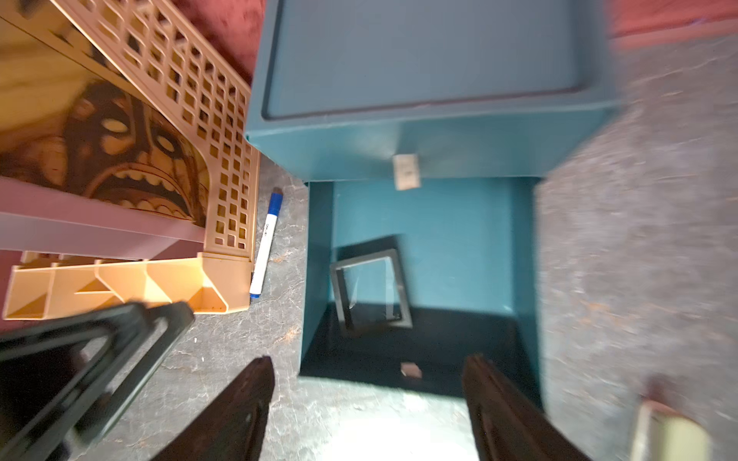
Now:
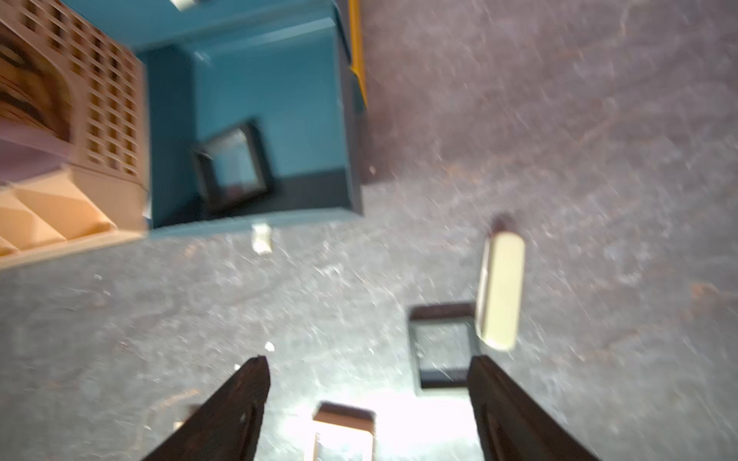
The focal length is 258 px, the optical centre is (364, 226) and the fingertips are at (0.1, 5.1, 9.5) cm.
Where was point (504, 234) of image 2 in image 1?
[679, 419]
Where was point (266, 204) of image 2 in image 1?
[405, 337]
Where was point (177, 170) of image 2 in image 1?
[317, 283]
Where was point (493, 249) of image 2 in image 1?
[665, 434]
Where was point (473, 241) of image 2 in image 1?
[621, 400]
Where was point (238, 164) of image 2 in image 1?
[374, 283]
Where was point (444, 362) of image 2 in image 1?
out of view
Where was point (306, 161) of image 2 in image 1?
[454, 296]
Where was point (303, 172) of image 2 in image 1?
[450, 308]
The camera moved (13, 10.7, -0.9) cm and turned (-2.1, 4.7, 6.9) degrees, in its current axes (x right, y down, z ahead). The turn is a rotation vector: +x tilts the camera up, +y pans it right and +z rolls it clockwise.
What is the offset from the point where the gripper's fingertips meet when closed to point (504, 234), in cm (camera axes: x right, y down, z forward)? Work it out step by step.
In image 1: (679, 419)
Lens distortion: small
With the camera's turn undone = (679, 419) rotated by (2.1, -4.7, -6.9) degrees = (642, 355)
Parallax in x = 642 − 504 = 138 px
Pixels from centre = 642 − 364 = 278 px
Depth = (focal length × move right − pixels from centre × move ahead) ÷ parallax = (258 × 13 − 278 × (-0.9)) ÷ 138 = (3354 − (-250.2)) ÷ 138 = 3604.2 ÷ 138 = 26.1 cm
Right of the camera = (x − centre x) × depth ÷ focal length = (504 − 364) × 26.1 ÷ 258 = 14.2 cm
Down from the camera = (y − centre y) × depth ÷ focal length = (234 − 226) × 26.1 ÷ 258 = 0.8 cm
From the fingertips = (right, down, depth) − fingertips = (14.2, 0.8, 26.1) − (0.1, 5.1, 9.5) = (14.1, -4.3, 16.6) cm
Would closing now pinch that exact spot? no
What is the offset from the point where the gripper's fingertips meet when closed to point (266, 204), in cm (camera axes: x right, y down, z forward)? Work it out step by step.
In image 1: (405, 337)
Lens distortion: small
With the camera's turn undone = (405, 337) rotated by (2.1, -4.7, -6.9) degrees = (395, 320)
Parallax in x = 395 − 266 = 129 px
Pixels from centre = 395 − 364 = 31 px
Depth = (focal length × move right − pixels from centre × move ahead) ÷ parallax = (258 × 13 − 31 × (-0.9)) ÷ 129 = (3354 − (-27.9)) ÷ 129 = 3381.9 ÷ 129 = 26.2 cm
Right of the camera ≈ -9.9 cm
Down from the camera ≈ -2.0 cm
From the fingertips = (right, down, depth) − fingertips = (-9.9, -2.0, 26.2) − (0.1, 5.1, 9.5) = (-10.0, -7.1, 16.7) cm
Would closing now pinch that exact spot? no
